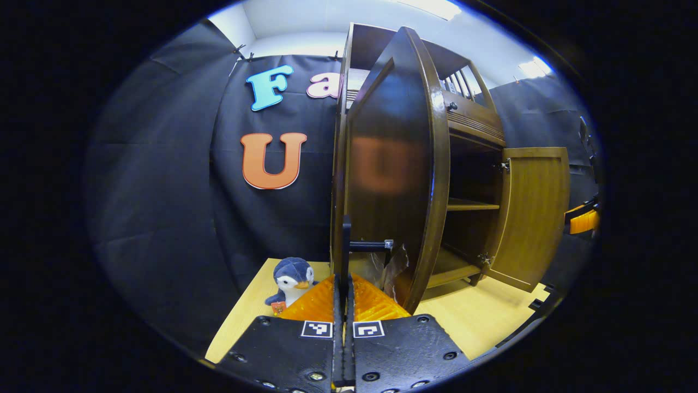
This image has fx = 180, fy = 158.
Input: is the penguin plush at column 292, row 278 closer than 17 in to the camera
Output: Yes
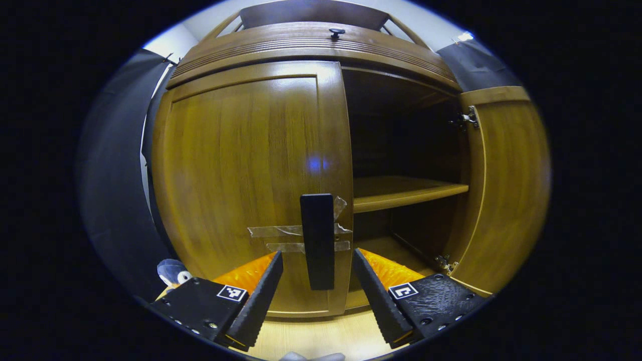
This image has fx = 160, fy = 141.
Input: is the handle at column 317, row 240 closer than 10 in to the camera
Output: Yes
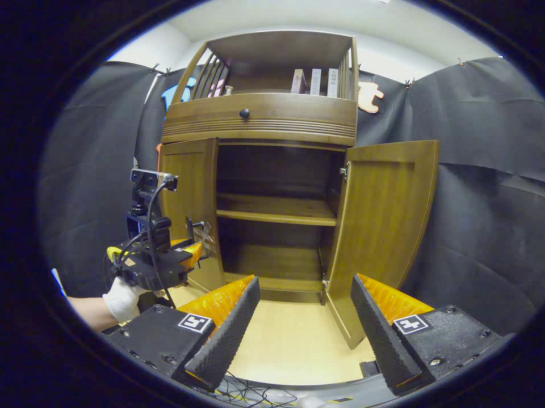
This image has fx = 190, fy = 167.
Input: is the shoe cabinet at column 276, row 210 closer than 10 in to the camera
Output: No
